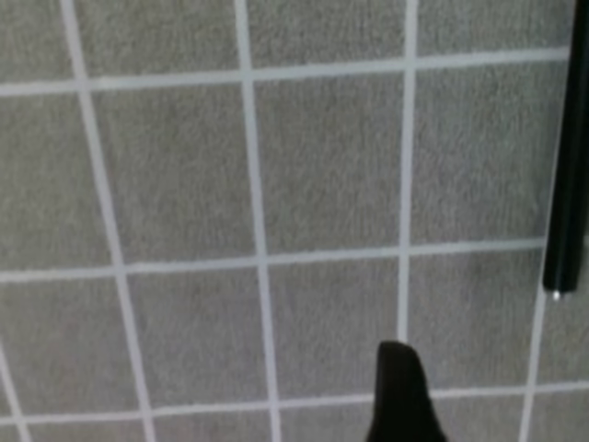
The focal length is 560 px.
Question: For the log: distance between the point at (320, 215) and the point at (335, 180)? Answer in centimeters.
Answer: 1.0 centimeters

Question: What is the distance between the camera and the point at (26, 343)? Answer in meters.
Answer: 0.151 meters

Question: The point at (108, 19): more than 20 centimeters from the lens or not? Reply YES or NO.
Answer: NO

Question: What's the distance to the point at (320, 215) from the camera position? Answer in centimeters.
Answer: 13.9 centimeters

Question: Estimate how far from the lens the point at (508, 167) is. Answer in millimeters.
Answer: 136 millimeters

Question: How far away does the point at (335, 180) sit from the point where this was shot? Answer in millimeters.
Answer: 135 millimeters

